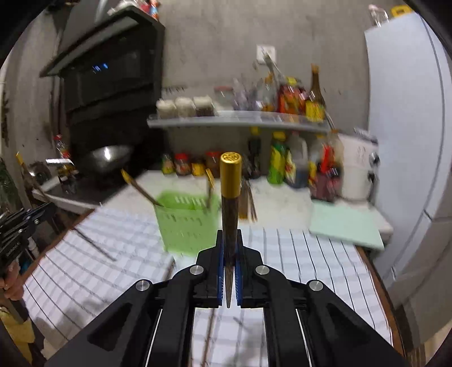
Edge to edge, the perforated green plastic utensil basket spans 13 cm.
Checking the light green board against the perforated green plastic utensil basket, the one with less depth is the perforated green plastic utensil basket.
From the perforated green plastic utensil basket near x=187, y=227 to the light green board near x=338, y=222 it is 47 cm.
